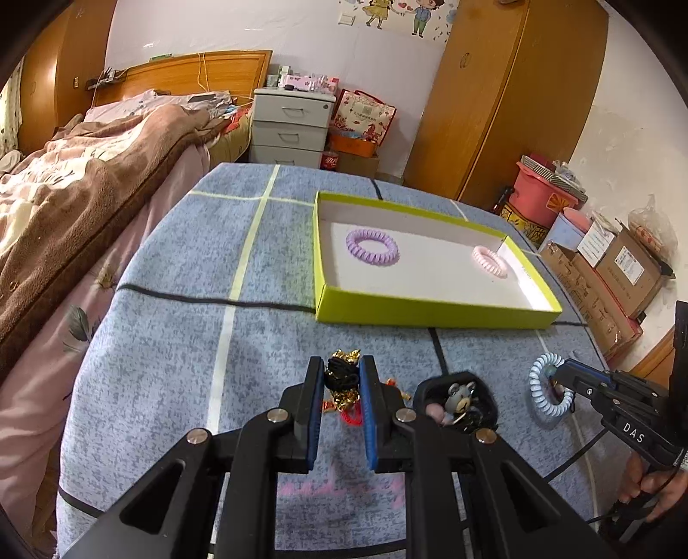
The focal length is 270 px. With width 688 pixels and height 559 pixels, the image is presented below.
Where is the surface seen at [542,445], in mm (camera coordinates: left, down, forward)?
(-165, 122, 142)

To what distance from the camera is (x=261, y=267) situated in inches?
8.29

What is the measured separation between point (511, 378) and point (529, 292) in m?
0.153

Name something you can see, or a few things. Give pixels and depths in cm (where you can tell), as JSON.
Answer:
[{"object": "pink coil hair tie", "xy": [490, 262]}, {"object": "green-rimmed white tray", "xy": [426, 316], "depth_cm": 19.1}, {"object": "light blue coil hair tie", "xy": [548, 389]}, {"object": "purple coil hair tie", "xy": [373, 252]}, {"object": "bed", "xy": [85, 185]}]

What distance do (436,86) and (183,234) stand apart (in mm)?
1753

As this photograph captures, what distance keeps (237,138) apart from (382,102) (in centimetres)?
92.8

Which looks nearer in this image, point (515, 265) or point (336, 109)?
point (515, 265)

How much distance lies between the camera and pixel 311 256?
23.7 cm

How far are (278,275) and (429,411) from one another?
5.87 inches

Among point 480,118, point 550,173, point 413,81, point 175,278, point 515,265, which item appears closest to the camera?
point 175,278

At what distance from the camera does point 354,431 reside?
13.7 cm

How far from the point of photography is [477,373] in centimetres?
18.2

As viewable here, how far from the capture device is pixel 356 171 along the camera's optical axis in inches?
59.69

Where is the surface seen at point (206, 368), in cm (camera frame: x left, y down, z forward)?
(8.0, 4.3, 13.9)

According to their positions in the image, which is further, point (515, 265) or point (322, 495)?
point (515, 265)

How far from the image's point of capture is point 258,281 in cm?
19.9

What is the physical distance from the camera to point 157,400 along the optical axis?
0.116m

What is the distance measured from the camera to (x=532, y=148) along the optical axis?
0.808 metres
